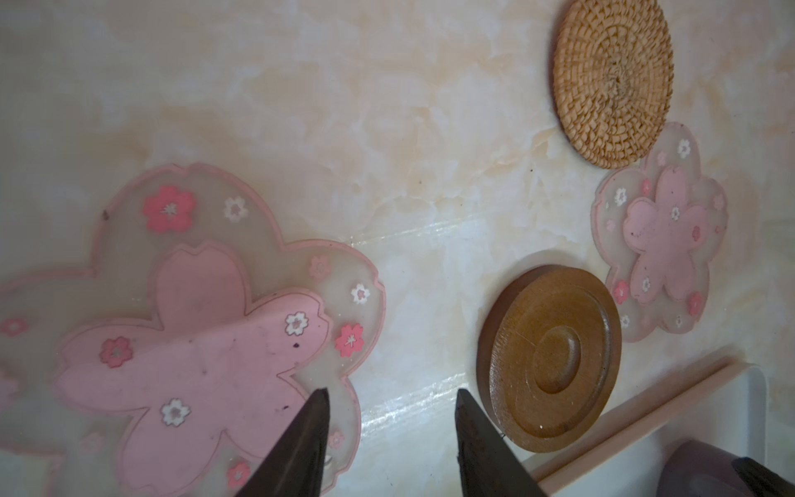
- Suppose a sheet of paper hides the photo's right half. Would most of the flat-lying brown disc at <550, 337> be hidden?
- yes
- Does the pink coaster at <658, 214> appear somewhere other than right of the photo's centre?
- no
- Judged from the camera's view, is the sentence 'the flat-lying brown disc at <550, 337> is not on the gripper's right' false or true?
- false
